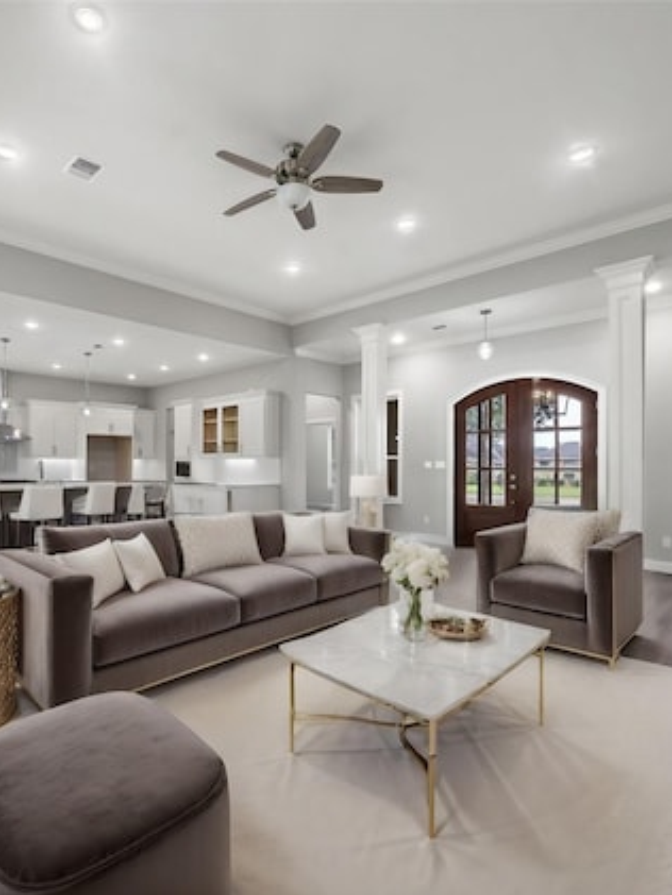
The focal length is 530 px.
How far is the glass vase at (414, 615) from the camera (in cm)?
246.7
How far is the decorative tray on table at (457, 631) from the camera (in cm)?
251.4
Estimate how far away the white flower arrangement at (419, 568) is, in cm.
245.1
